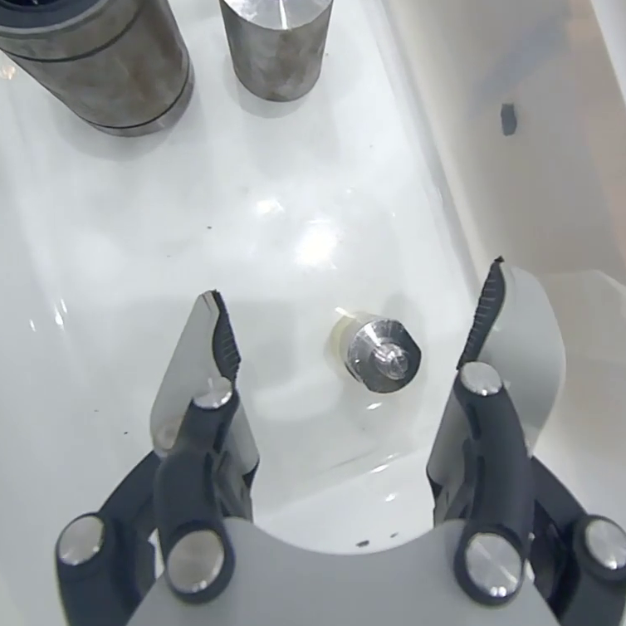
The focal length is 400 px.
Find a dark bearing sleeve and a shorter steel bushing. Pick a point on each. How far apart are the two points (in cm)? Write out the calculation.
Dark bearing sleeve: at (66, 9), depth ≈ 9.3 cm
Shorter steel bushing: at (272, 22), depth ≈ 12.1 cm
Difference across the image ≈ 4.7 cm
Depth difference = 12.1 - 9.3 = 2.8 cm
Total distance = sqrt(difference across the image^2 + depth difference^2) = sqrt(4.7^2 + 2.8^2) = 5.5 cm
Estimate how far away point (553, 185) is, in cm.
12.2
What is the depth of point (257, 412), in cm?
17.2
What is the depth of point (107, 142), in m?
0.160
